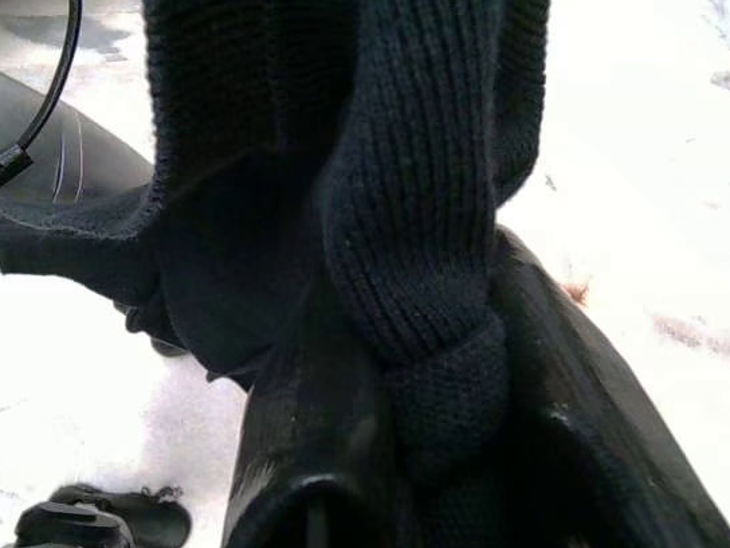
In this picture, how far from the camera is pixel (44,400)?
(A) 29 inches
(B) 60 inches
A
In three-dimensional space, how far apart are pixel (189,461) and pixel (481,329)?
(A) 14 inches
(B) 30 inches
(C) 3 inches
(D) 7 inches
B
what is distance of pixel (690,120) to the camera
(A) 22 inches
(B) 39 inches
B
